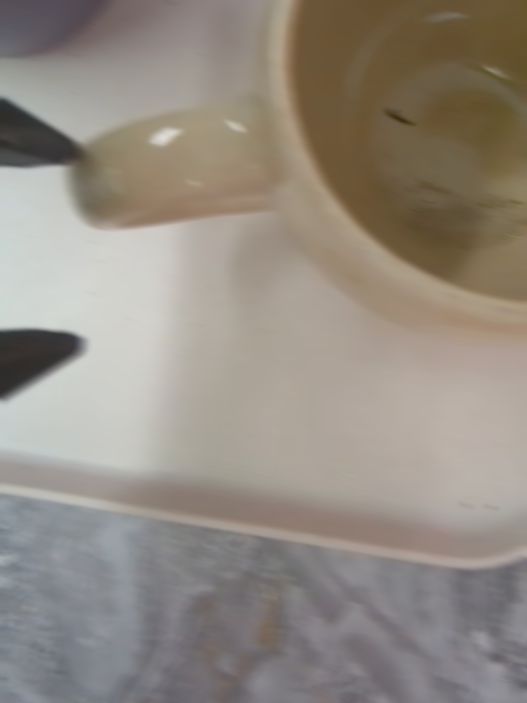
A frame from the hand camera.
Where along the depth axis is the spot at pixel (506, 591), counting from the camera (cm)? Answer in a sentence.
Seen from the camera, the spot at pixel (506, 591) lies at a depth of 18.0 cm.

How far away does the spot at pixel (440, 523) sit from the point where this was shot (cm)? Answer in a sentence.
The distance between the lens and the spot at pixel (440, 523) is 17.3 cm.

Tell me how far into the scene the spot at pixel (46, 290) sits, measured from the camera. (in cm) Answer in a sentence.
The distance from the camera to the spot at pixel (46, 290) comes out to 17.8 cm.

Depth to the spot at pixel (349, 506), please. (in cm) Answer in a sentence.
The distance between the lens and the spot at pixel (349, 506) is 17.7 cm.

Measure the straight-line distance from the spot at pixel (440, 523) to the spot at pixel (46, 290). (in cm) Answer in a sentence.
Taking depth into account, the spot at pixel (440, 523) and the spot at pixel (46, 290) are 14.1 cm apart.

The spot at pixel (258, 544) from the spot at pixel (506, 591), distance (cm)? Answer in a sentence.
The estimated distance from the spot at pixel (506, 591) to the spot at pixel (258, 544) is 7.8 cm.

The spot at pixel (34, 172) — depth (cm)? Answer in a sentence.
The spot at pixel (34, 172) appears at a camera distance of 17.0 cm.

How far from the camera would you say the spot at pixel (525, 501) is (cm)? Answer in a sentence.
From where the picture was taken, the spot at pixel (525, 501) is about 16.7 cm away.

